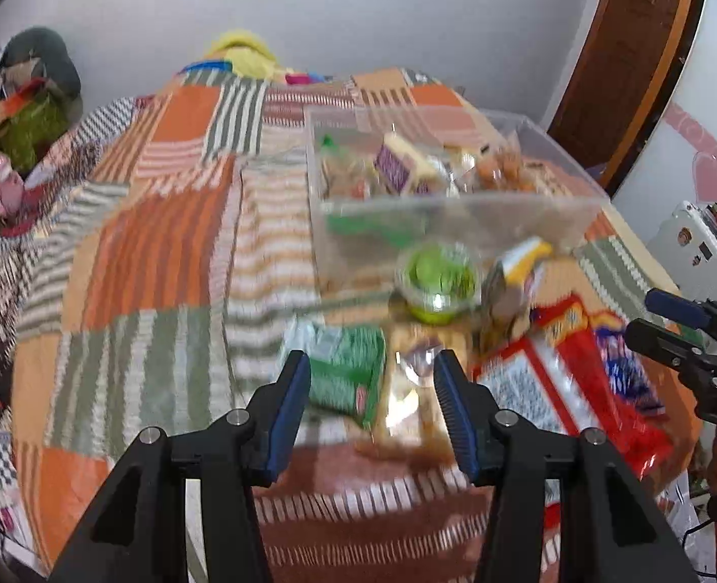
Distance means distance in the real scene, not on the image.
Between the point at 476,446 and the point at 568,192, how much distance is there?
26.2 cm

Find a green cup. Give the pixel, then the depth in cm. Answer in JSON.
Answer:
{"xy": [436, 281], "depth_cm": 18.8}

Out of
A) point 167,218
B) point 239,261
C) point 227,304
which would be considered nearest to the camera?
point 227,304

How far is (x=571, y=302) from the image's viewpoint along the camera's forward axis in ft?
0.497

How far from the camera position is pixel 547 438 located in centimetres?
6.5

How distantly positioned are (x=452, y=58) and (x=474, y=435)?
1.902 meters

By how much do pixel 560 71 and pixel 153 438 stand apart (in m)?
2.553

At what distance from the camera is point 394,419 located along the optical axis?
0.474ft

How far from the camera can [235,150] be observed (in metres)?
0.441

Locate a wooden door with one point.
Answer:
[632, 52]

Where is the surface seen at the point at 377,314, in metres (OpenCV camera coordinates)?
(0.013, 0.016, 0.215)

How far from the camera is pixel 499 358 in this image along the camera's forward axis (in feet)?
0.525

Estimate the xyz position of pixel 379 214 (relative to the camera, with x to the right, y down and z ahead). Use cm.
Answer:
(1.2, -4.6, 18.1)

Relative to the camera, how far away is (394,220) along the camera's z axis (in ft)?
0.617

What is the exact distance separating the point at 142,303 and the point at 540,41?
2300 mm

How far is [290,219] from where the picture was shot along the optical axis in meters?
0.266

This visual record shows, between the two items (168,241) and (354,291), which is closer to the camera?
(354,291)

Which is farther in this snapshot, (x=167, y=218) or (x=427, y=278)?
(x=167, y=218)

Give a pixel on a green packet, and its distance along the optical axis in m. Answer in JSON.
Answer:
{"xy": [345, 374], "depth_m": 0.170}

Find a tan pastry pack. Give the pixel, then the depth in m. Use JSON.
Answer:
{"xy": [417, 397], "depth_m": 0.150}

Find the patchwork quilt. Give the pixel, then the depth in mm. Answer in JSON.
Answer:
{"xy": [145, 234], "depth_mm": 265}

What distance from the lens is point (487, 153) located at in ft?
0.802

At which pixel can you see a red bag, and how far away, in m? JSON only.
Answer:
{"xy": [570, 366], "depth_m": 0.136}
